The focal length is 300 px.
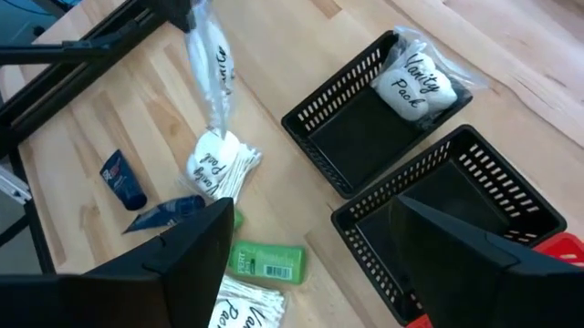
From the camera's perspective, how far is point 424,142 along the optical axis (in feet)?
1.074

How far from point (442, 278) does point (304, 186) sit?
0.893 feet

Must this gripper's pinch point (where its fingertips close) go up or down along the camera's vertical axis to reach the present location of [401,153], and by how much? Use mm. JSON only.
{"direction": "up", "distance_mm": 27}

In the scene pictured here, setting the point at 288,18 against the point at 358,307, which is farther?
the point at 288,18

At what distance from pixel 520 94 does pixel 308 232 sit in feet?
0.891

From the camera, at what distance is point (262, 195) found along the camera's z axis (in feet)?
1.184

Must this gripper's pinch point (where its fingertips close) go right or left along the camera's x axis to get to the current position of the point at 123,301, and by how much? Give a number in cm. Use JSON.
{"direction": "left", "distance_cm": 3.7}

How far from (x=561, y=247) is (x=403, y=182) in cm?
13.0

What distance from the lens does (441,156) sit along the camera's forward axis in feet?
0.980

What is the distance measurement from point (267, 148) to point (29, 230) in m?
0.391

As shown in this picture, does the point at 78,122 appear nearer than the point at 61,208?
No

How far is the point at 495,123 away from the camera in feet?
1.025

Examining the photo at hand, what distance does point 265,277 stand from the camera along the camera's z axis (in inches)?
12.32

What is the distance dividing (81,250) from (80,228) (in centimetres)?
3.1

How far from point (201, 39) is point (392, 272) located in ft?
0.902

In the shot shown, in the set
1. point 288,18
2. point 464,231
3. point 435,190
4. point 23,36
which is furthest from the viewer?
point 23,36

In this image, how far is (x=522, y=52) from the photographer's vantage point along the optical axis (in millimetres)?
323

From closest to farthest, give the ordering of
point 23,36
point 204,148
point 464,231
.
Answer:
point 464,231, point 204,148, point 23,36

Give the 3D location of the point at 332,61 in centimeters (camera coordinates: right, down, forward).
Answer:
(5.4, -13.0, 38.2)

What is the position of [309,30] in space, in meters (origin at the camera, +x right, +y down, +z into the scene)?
(0.026, -0.180, 0.404)

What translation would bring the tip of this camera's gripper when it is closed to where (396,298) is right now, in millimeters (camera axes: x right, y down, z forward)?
(87, 106, 161)

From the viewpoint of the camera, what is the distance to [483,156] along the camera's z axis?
10.65 inches

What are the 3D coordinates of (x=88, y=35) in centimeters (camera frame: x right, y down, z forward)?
(-33.9, -21.5, 49.5)

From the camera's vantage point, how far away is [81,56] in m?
0.450

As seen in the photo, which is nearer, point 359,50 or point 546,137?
point 546,137

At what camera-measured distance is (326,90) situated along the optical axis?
32.1cm

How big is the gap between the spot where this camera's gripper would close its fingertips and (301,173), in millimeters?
246
